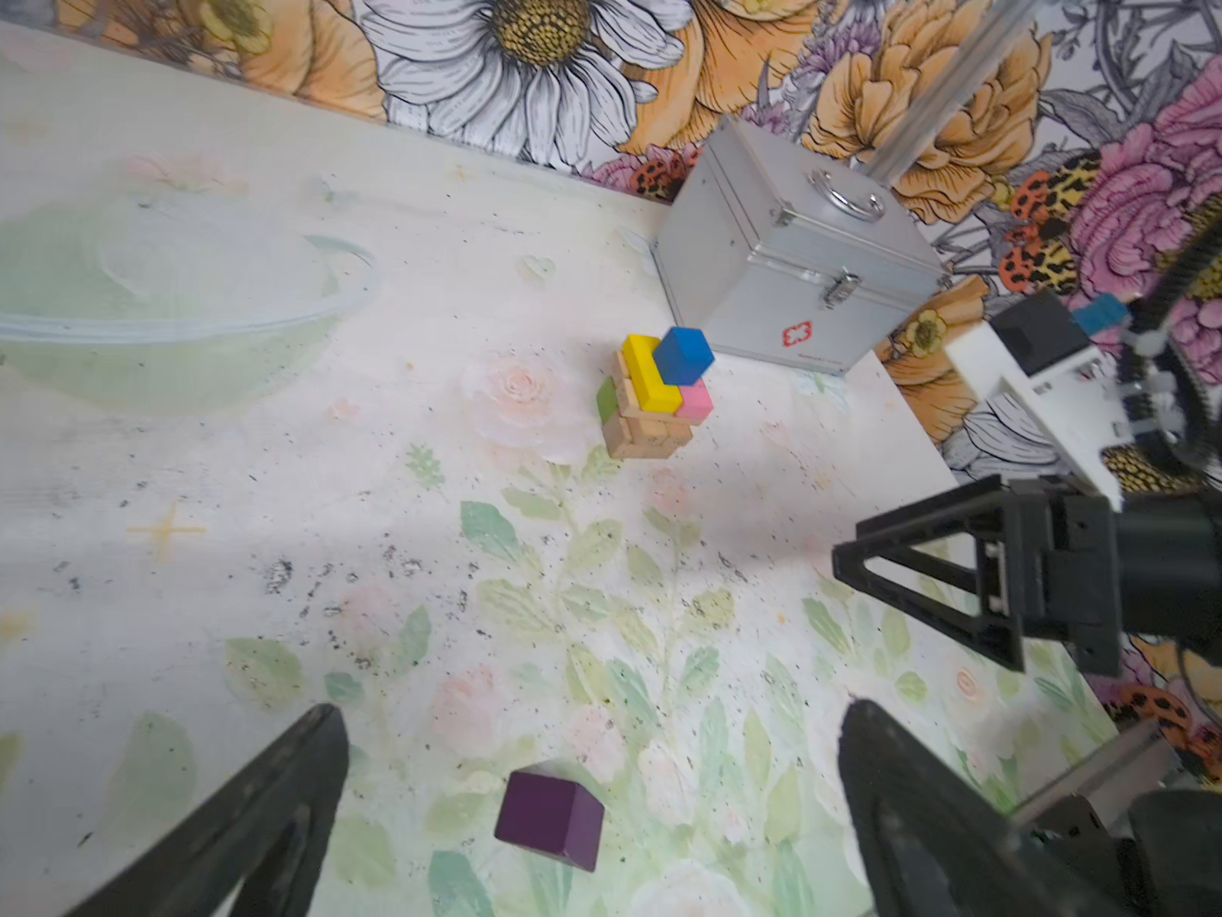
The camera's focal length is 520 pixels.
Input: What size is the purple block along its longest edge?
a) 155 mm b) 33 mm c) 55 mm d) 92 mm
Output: c) 55 mm
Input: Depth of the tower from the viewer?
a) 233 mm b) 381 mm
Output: b) 381 mm
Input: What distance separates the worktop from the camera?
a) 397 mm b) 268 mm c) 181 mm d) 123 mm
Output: b) 268 mm
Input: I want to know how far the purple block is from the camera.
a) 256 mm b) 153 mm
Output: a) 256 mm
